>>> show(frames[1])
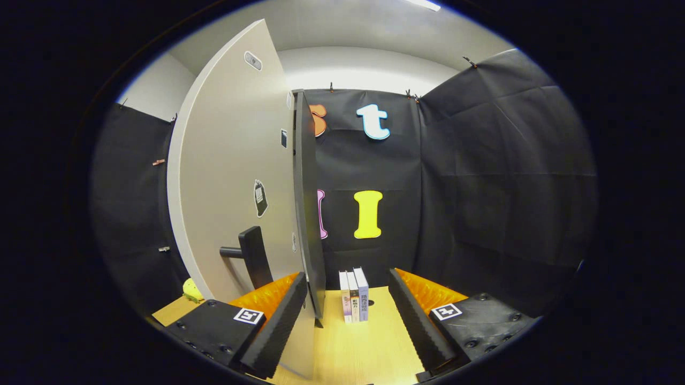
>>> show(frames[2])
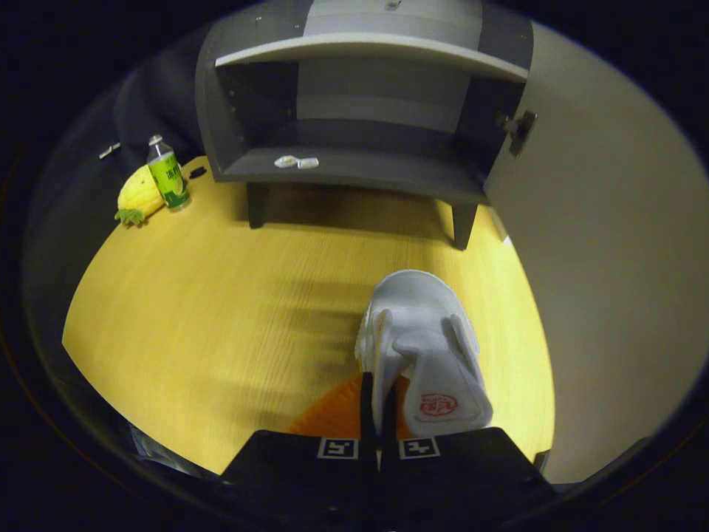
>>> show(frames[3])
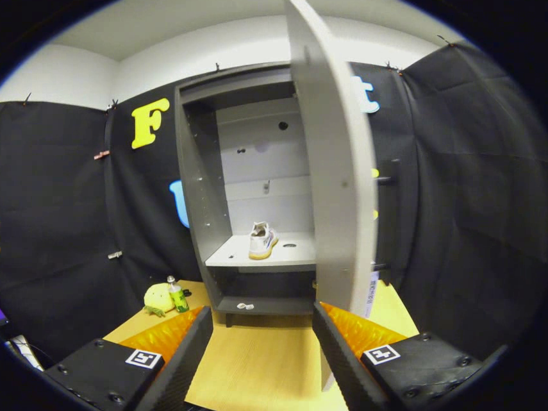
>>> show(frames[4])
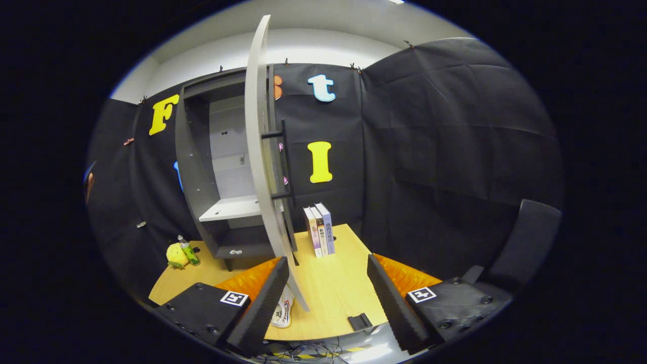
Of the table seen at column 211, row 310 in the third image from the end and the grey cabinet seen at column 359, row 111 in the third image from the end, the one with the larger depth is the grey cabinet.
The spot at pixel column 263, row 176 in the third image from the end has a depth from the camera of 26.4 cm.
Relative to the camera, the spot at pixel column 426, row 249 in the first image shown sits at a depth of 99.7 cm.
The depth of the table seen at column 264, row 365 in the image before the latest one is 44.5 cm.
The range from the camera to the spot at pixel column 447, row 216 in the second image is 40.0 cm.
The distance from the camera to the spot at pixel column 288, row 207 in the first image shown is 37.3 cm.
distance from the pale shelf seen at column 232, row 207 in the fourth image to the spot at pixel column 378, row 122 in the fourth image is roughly 107.2 cm
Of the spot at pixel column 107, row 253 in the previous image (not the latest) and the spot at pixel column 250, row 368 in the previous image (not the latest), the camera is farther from the spot at pixel column 107, row 253 in the previous image (not the latest).
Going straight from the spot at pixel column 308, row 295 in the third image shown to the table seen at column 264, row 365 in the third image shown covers 31.6 cm.
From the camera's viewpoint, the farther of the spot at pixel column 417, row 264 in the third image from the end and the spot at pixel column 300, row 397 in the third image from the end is the spot at pixel column 417, row 264 in the third image from the end.
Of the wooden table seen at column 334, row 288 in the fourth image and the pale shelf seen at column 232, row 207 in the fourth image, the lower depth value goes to the wooden table.
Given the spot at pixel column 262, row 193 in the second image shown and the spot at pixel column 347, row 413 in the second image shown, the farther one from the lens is the spot at pixel column 262, row 193 in the second image shown.
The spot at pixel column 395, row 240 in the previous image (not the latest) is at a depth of 104.5 cm.
